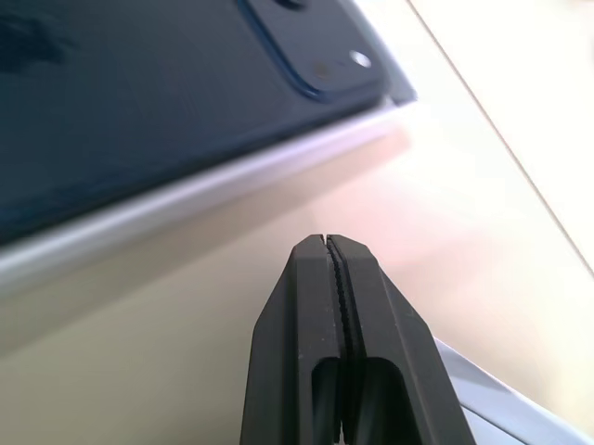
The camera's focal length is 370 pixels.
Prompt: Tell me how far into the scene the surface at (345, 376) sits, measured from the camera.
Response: It's 6.1 centimeters away.

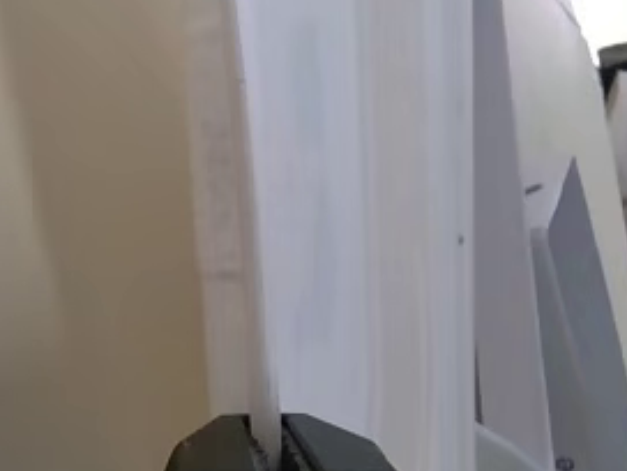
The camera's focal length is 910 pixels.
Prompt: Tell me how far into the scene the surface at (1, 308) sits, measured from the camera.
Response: It's 11.9 centimeters away.

